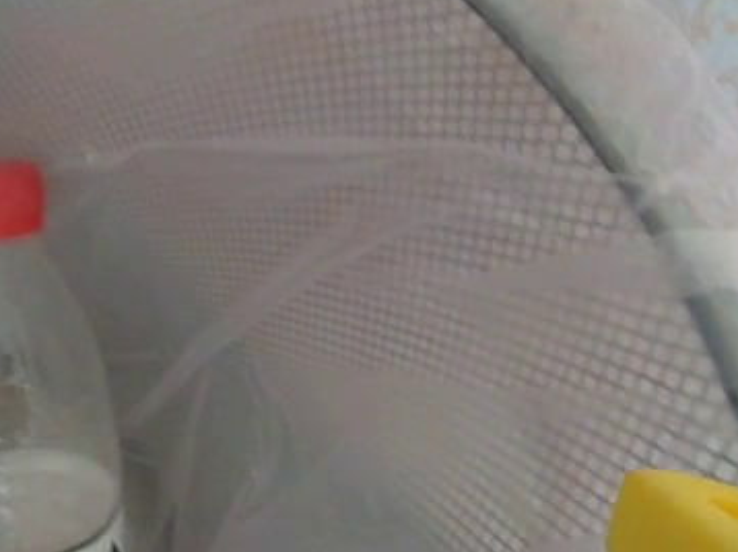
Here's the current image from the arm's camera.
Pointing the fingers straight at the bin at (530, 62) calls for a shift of 46 millimeters to the right and 34 millimeters up.
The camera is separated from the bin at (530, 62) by 140 millimeters.
